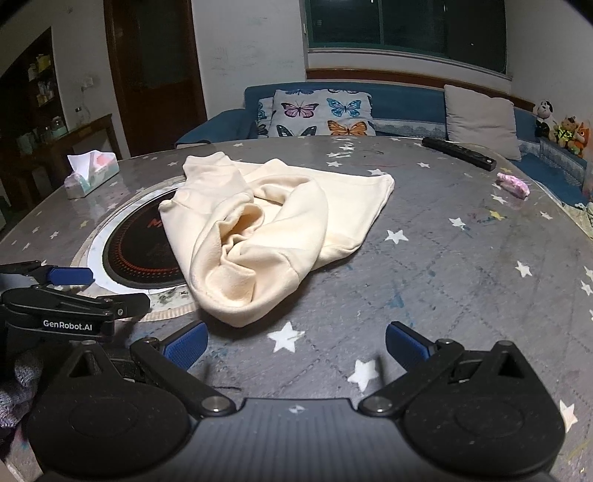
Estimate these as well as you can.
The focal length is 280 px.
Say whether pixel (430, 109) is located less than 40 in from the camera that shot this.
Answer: no
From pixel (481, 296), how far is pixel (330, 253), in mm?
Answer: Looks like 138 mm.
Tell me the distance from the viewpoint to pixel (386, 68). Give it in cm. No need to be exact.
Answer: Pixel (386, 68) sits about 187 cm away.
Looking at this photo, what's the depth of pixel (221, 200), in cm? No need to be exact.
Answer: Looks like 32 cm.
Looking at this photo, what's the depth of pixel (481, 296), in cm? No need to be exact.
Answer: Around 19 cm.
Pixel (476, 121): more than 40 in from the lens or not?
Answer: yes
